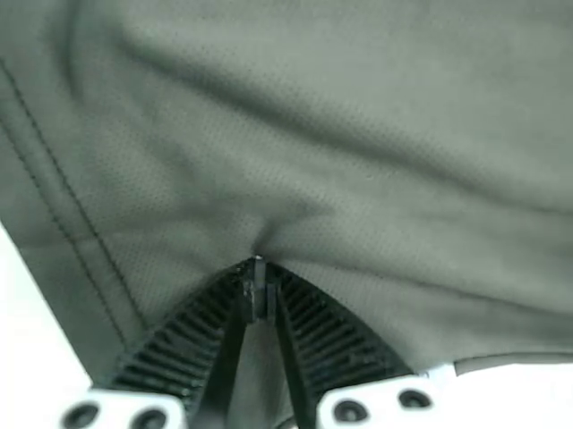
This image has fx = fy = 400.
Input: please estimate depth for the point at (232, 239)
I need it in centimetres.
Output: It's about 12.5 cm away.
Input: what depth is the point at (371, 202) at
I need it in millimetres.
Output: It's roughly 122 mm from the lens.
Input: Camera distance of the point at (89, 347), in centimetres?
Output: Roughly 13.4 cm from the viewpoint.
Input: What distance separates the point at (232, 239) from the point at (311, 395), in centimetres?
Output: 5.8 cm
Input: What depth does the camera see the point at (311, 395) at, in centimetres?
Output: It's roughly 7.8 cm from the lens.
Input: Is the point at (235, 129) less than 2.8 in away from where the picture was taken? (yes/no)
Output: no
